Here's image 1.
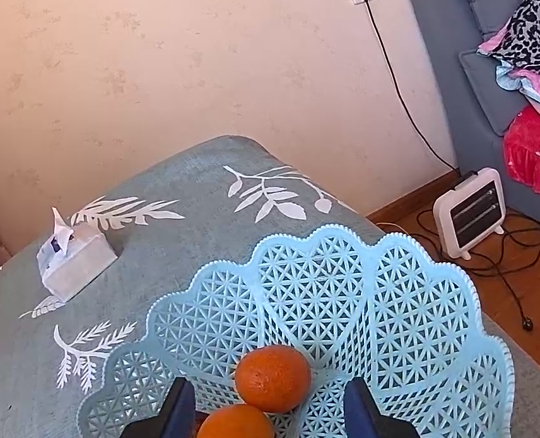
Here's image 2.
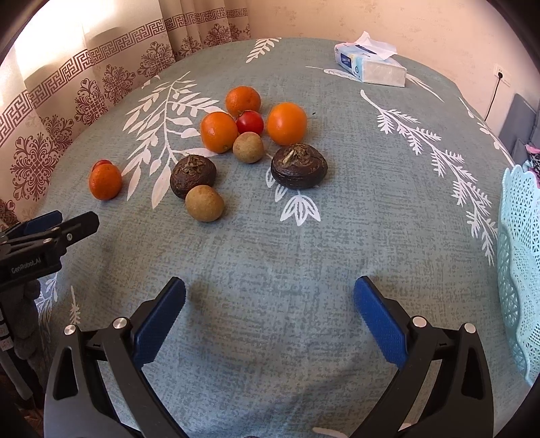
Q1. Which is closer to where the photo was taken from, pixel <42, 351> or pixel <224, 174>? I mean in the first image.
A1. pixel <42, 351>

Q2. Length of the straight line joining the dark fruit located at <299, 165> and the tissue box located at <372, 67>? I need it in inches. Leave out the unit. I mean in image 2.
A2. 10.2

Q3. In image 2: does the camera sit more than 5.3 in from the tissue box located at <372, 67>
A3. yes

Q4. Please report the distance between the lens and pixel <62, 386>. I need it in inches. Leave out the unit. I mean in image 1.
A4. 11.4

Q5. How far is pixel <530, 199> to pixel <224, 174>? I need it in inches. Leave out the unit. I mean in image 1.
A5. 46.0

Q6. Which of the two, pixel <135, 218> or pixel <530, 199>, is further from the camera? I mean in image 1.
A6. pixel <530, 199>

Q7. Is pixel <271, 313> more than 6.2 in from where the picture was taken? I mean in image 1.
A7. yes

